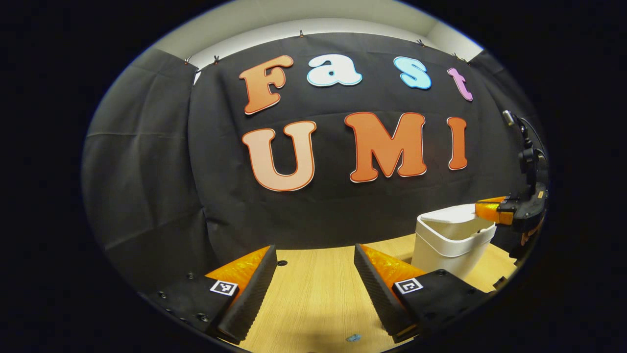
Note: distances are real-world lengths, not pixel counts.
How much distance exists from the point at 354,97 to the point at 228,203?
0.724 m

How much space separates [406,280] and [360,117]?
588mm

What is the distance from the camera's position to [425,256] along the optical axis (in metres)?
0.269

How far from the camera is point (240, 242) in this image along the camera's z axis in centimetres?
63.2

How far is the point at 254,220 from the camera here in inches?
26.85

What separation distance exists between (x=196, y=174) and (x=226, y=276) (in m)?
0.657

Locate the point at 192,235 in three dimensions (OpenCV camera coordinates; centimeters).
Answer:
(-50.2, 26.1, 47.1)

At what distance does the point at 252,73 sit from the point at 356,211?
2.786ft

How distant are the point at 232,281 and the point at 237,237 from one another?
67.0cm

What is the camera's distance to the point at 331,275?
0.470m

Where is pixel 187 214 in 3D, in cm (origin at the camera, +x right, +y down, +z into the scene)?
(-51.9, 16.3, 48.0)

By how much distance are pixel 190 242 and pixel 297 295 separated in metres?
0.480

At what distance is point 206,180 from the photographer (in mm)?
566

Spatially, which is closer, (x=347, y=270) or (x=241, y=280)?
(x=241, y=280)

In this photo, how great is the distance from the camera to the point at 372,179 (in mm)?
581

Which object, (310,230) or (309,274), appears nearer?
(309,274)

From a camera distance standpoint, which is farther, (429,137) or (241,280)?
(429,137)

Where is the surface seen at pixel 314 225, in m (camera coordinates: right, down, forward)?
(0.009, 0.224, 0.655)

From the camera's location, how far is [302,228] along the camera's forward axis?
2.182 feet

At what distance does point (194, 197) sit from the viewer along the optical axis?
0.535m

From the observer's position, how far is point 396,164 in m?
0.555
